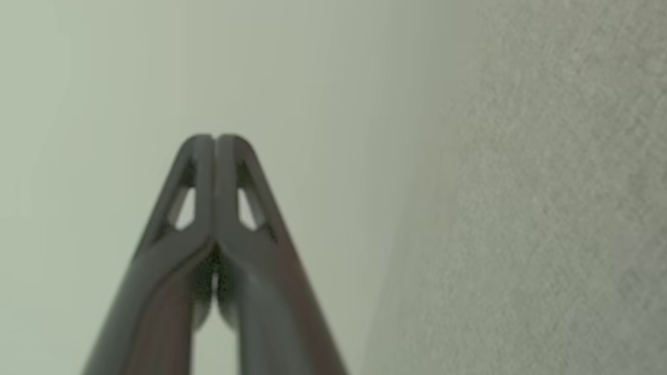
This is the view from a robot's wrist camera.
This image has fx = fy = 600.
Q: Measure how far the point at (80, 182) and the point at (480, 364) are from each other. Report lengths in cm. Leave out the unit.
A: 68
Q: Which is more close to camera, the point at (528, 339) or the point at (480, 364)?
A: point at (528, 339)
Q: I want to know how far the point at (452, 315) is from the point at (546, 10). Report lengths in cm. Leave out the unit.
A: 19
